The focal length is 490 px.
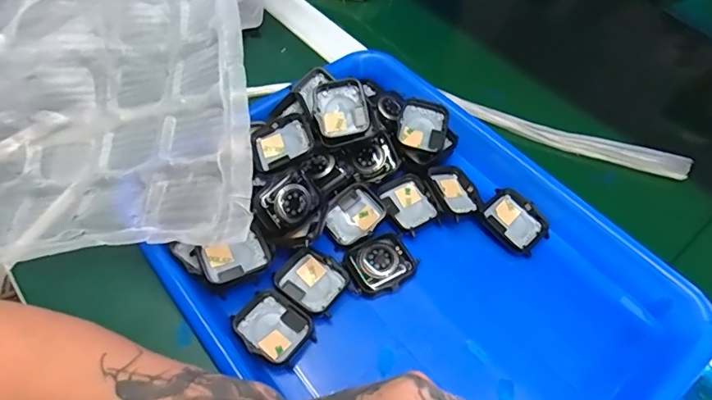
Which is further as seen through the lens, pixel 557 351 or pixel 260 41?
pixel 260 41

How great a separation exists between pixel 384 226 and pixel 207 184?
0.123 m

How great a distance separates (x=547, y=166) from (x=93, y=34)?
37.7 centimetres

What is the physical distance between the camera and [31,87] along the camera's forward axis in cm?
36.1

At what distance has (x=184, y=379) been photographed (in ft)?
0.746

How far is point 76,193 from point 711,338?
420mm

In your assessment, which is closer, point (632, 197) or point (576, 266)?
point (576, 266)

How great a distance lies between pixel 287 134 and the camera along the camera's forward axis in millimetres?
342

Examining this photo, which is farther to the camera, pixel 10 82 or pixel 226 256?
pixel 10 82

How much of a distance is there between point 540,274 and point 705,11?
0.434 meters

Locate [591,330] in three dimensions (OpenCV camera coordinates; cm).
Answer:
(14.8, 8.2, 30.6)

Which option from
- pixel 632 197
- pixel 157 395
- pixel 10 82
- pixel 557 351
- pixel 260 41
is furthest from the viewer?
pixel 260 41

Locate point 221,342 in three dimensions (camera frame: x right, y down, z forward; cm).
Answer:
(-8.1, 8.6, 29.5)

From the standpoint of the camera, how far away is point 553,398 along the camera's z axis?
28.8cm

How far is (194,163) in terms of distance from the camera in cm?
32.3

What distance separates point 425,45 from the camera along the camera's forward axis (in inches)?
88.76

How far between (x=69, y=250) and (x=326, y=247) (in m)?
0.166

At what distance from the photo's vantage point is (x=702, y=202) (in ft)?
1.238

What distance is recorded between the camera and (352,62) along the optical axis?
1.343ft

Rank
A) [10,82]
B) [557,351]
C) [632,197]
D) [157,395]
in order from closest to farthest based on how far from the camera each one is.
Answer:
1. [157,395]
2. [557,351]
3. [10,82]
4. [632,197]

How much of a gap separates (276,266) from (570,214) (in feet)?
0.694

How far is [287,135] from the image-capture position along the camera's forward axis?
1.124 feet

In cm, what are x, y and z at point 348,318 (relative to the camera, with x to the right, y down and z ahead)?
(-0.5, 7.7, 31.7)
